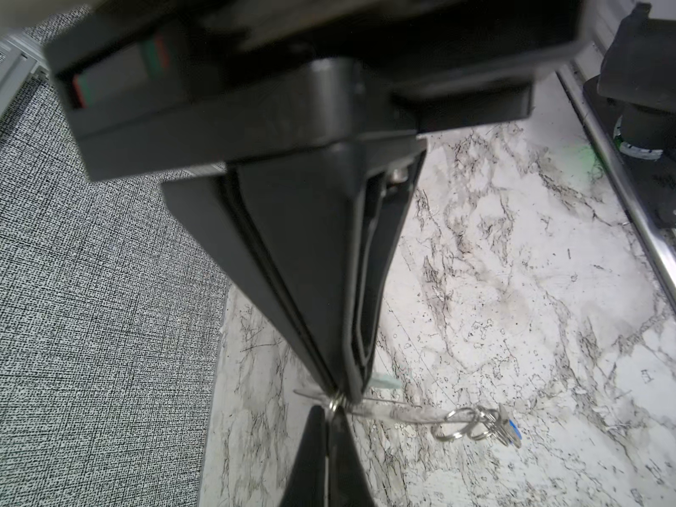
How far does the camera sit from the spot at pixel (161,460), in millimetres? 521 millimetres.
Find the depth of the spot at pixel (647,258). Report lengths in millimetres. Somewhere near 304 millimetres.
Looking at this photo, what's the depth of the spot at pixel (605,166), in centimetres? 35 centimetres from the camera.
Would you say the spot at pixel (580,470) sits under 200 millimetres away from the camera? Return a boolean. false
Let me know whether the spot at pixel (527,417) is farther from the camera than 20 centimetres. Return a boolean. true
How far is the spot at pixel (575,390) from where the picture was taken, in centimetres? About 29 centimetres from the camera.
